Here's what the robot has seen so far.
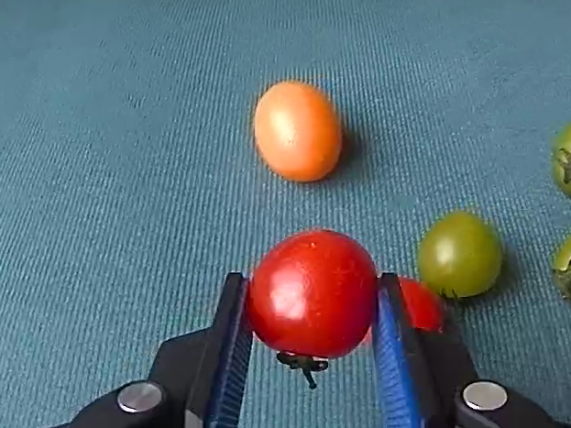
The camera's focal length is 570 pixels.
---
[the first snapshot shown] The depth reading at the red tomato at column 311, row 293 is 10.7 cm.
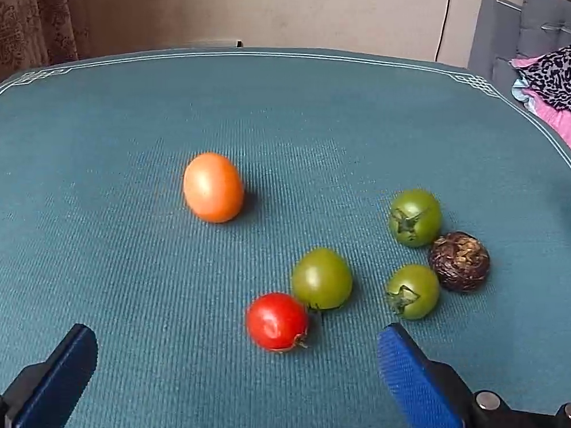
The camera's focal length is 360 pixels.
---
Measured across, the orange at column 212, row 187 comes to 3.5 cm.
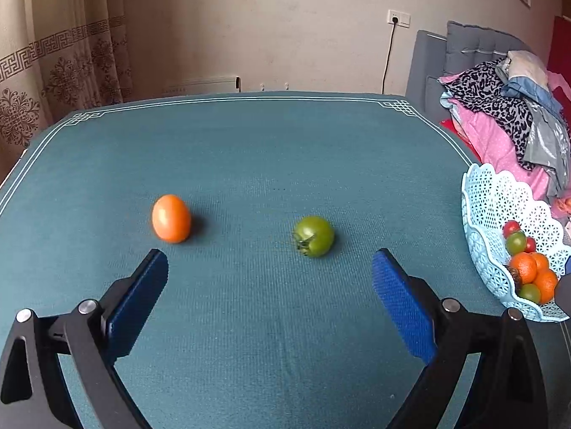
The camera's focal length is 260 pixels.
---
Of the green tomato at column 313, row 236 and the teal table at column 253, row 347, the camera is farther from the green tomato.
